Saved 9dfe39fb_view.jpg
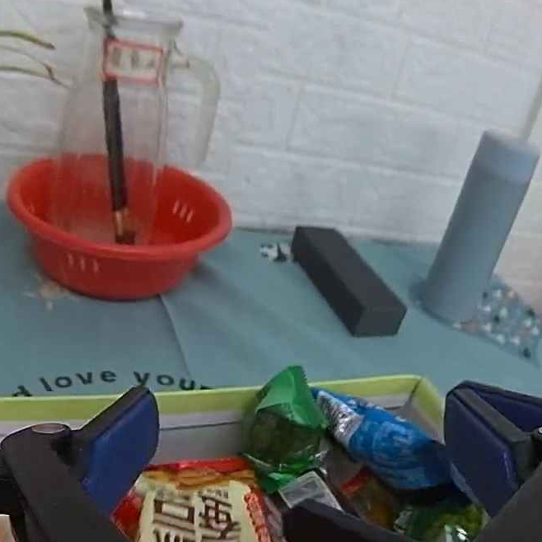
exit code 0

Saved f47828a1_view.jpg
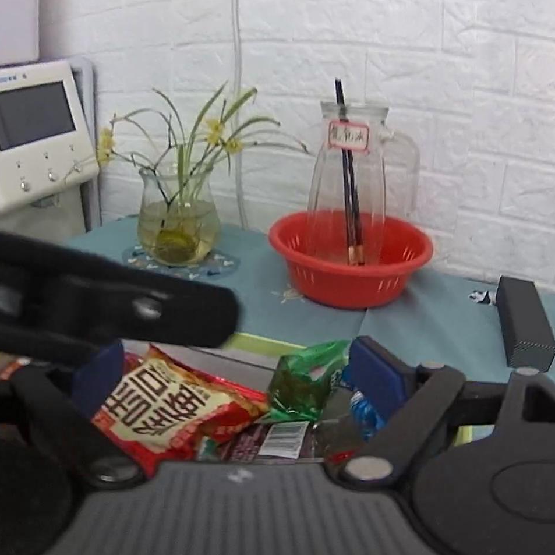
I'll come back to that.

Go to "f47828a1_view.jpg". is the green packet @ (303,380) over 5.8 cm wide No
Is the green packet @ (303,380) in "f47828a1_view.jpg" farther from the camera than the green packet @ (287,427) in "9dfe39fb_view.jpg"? No
